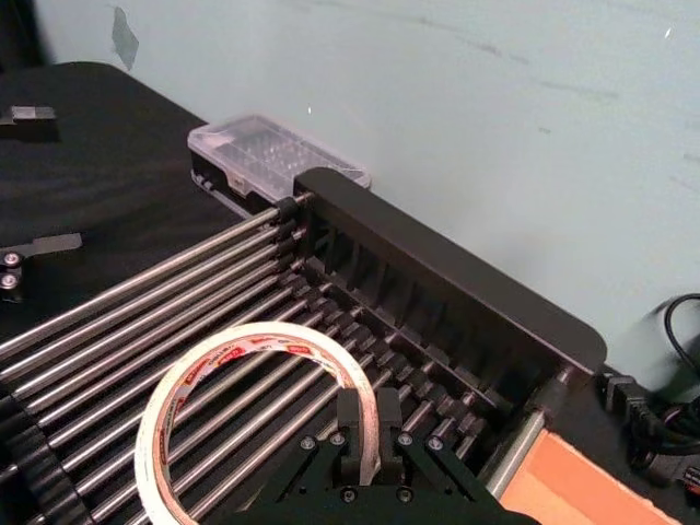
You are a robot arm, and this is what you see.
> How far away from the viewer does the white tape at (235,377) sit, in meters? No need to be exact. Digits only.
0.26
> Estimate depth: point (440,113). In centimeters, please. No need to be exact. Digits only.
32
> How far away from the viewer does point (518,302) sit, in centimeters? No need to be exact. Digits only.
24
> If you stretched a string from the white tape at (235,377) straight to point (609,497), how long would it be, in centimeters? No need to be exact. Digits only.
22
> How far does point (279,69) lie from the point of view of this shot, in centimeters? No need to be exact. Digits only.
41
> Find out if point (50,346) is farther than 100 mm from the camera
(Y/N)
Y
